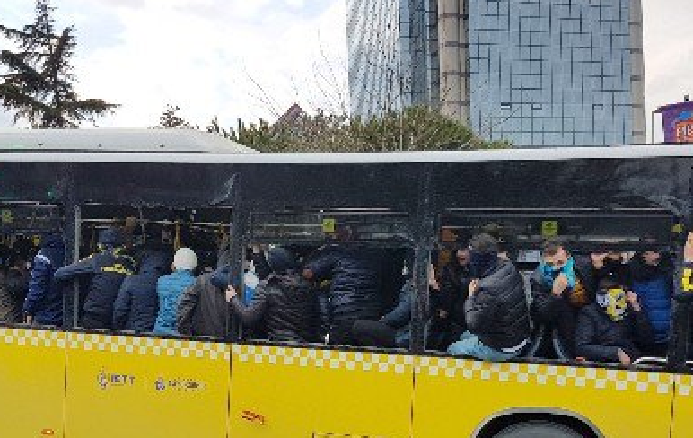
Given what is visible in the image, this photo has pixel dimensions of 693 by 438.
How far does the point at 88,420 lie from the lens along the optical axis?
8.82 meters

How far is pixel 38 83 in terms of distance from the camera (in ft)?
127

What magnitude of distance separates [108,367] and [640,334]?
4.49m

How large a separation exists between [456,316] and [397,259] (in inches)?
25.1

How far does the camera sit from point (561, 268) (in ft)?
24.0

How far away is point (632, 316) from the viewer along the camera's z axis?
7082 mm

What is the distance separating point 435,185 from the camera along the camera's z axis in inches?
304

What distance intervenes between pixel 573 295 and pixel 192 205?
328 cm

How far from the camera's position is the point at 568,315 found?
7281 millimetres

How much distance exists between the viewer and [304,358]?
317 inches

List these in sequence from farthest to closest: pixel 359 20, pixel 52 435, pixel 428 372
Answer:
pixel 359 20 > pixel 52 435 > pixel 428 372

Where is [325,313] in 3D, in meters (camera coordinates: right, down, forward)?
(-0.16, 0.75, 8.03)

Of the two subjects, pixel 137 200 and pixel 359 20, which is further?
pixel 359 20

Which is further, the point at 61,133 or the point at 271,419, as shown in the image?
the point at 61,133

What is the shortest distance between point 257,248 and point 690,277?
3.39 m

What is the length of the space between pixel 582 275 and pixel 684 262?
72 centimetres

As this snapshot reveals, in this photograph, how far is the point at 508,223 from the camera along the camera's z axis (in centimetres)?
748

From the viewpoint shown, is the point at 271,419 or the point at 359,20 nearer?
the point at 271,419

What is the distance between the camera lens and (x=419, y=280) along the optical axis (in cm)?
769

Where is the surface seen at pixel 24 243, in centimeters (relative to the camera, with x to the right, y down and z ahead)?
(-290, 22, 925)

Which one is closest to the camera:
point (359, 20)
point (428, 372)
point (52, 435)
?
point (428, 372)

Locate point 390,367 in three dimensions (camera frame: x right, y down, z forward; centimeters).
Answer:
(34, 113, 772)

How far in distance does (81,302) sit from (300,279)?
7.07 feet
